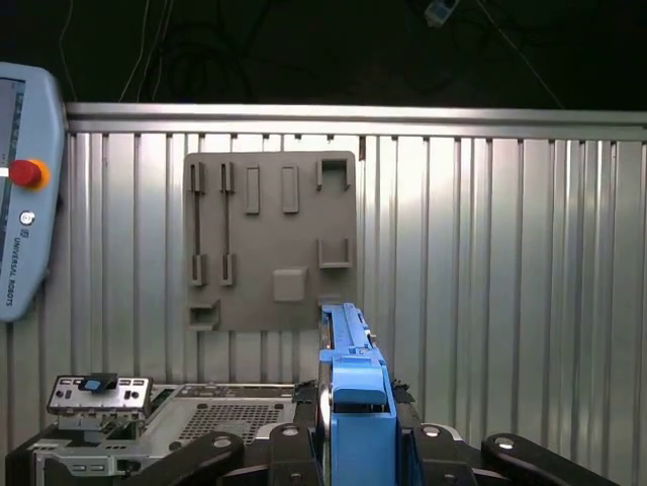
Determine the physical width of the grey holder plate at [270, 244].
Probably around 20.7 cm.
Looking at this photo, what's the depth of the teach pendant at [25, 203]?
45.3 cm or so.
Seen from the camera, which is farther off, the grey holder plate at [270, 244] or the disk at [353, 376]?
I think the grey holder plate.
